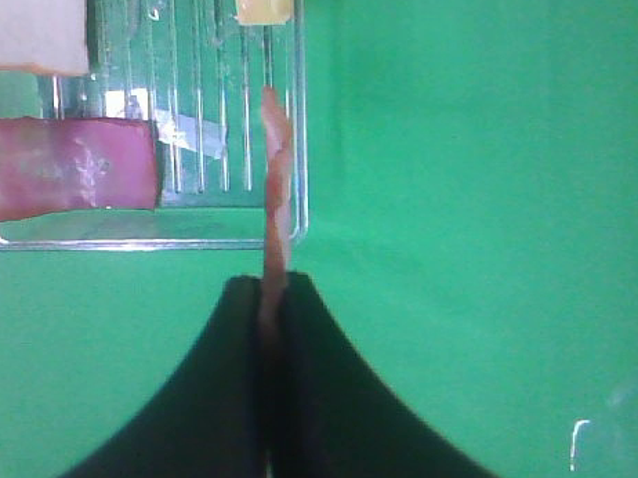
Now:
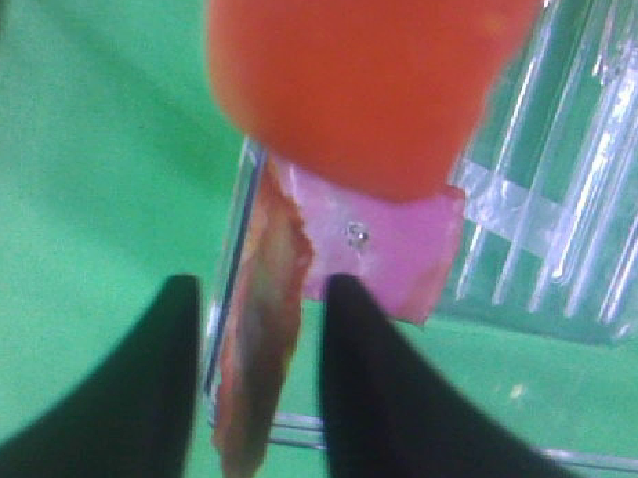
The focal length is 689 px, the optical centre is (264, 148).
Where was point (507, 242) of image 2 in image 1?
[194, 152]
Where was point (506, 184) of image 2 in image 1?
[180, 117]
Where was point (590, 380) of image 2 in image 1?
[289, 235]
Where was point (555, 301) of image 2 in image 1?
[237, 184]
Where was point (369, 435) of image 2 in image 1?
on the gripper
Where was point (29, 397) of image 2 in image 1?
out of view
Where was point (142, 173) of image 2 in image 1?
out of view
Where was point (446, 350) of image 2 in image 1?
[186, 230]
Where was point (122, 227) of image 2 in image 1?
out of view
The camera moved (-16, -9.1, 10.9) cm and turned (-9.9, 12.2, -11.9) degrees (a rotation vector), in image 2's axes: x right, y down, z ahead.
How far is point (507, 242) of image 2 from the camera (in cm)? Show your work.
Same point in image 1: (194, 152)
Lens distortion: small
Corrected for the turn = (194, 152) rotated by (9.9, -12.2, 11.9) degrees = (52, -2)
Disparity in x = 52 - 507 = -455 px
Pixels from centre = 52 - 264 = -212 px
Depth = (focal length * move right - pixels from centre * move ahead) / disparity = (689 * (-16) - (-212) * 10.9) / (-455) = (-11024 - (-2310.8)) / (-455) = -8713.2 / (-455) = 19.1 cm
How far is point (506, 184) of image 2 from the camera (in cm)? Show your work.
Same point in image 1: (180, 117)
Lens distortion: small
Corrected for the turn = (180, 117) rotated by (9.9, -12.2, 11.9) degrees = (43, -43)
Disparity in x = 43 - 506 = -463 px
Pixels from centre = 43 - 264 = -221 px
Depth = (focal length * move right - pixels from centre * move ahead) / disparity = (689 * (-16) - (-221) * 10.9) / (-463) = (-11024 - (-2408.9)) / (-463) = -8615.1 / (-463) = 18.6 cm
